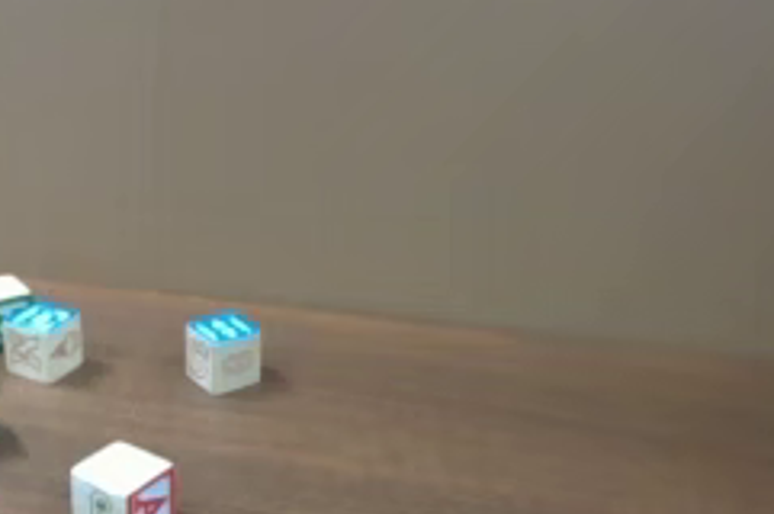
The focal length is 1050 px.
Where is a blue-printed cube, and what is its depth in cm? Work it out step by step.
Position in the image: (223, 335)
Edges: (224, 313), (224, 393)
Apparent size = 393 - 313 = 80 px
Real size: about 4.1 cm
Distance = focal length * real size / apparent size = 1050 * 4.1 / 80 = 53.8 cm
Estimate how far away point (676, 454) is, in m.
0.49
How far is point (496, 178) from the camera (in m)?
0.57
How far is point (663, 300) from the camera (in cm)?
58.6
